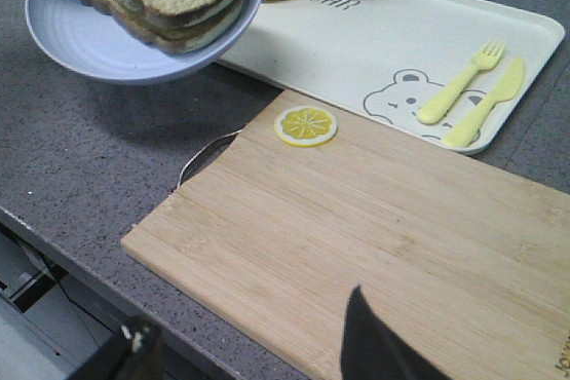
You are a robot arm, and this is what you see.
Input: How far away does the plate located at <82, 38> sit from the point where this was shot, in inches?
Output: 19.5 inches
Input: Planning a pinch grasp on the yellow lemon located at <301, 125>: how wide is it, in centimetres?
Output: 5.8 centimetres
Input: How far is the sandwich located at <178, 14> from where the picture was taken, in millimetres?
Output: 439 millimetres
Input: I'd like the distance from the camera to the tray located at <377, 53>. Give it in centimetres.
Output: 56.8 centimetres
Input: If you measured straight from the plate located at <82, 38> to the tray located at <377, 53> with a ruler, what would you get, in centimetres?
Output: 31.5 centimetres
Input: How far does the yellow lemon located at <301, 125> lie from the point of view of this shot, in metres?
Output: 0.472 metres
